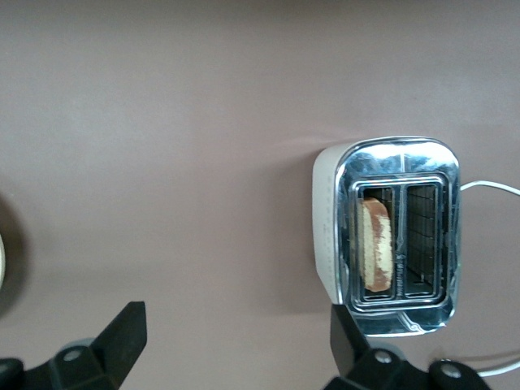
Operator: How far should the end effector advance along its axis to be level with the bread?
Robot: 182 mm.
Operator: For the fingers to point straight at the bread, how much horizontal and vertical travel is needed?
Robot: 137 mm to the right and 0 mm up.
